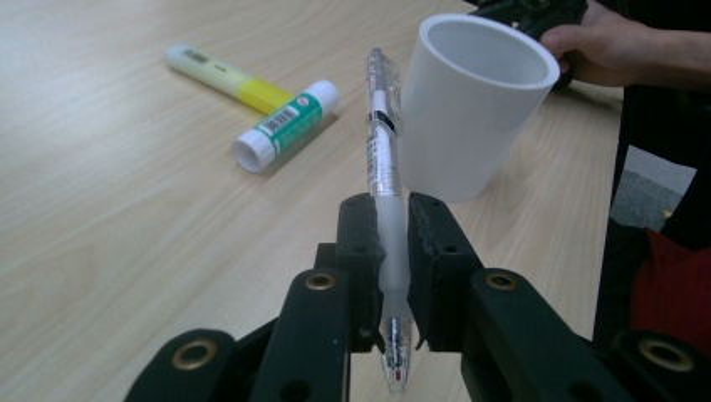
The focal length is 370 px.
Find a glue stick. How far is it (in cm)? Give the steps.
Pixel: (262, 143)
Edge pixels: (276, 113), (297, 137)
Apparent span = √((297 − 276)² + (137 − 113)²) = 32 px
Real span ≈ 2.1 cm
Distance = focal length × real span / apparent span = 370 × 2.1 / 32 = 24.3 cm
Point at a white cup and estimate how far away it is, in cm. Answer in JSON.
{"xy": [472, 129], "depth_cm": 21.2}
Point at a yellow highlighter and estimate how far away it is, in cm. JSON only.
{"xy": [250, 89], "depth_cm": 27.9}
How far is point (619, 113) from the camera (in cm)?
39.7
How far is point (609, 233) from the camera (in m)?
0.339
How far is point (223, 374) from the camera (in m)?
0.054
